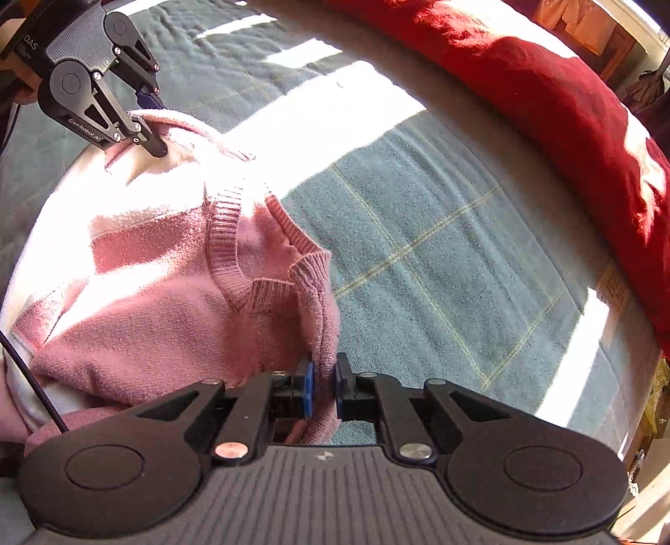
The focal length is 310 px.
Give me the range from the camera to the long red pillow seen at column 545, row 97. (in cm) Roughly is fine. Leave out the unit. 31
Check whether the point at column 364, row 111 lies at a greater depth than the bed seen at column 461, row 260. Yes.
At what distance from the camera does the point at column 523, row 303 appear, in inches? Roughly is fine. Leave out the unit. 12
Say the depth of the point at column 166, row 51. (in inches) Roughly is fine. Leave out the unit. 16
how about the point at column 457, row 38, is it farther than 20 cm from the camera Yes.
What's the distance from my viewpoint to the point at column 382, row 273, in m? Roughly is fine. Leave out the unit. 0.29
